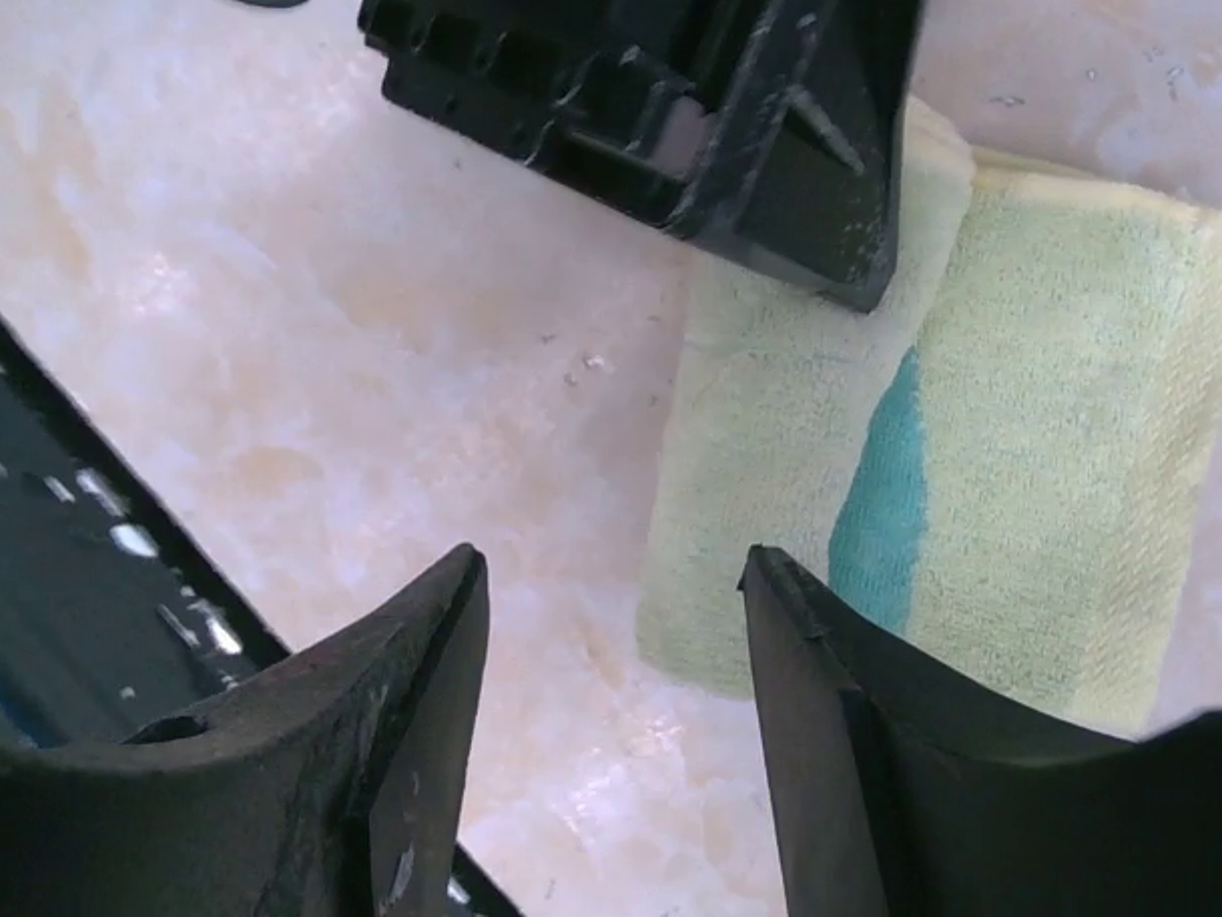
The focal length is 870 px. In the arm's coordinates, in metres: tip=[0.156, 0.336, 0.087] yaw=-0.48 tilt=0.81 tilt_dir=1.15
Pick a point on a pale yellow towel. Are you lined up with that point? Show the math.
Pale yellow towel: at (1066, 376)
Where the gripper would land, going straight down: (643, 503)
Error right in the image: about 0.098 m
Error up in the image: about 0.033 m
Image right, in the arm's axes = (cos(yaw), sin(yaw)) = (cos(-0.48), sin(-0.48)) = (0.887, -0.462)
Image up, in the arm's axes = (-sin(yaw), cos(yaw)) = (0.462, 0.887)
Move = error right * image right + error up * image up = 0.098 * (0.887, -0.462) + 0.033 * (0.462, 0.887) = (0.102, -0.016) m
Target = tip + move = (0.156, 0.336) + (0.102, -0.016) = (0.258, 0.320) m
Distance to move = sqrt(0.102^2 + (-0.016)^2) = 0.103 m
Lined up (within 0.02 m)? 0.103 >= 0.02, so no
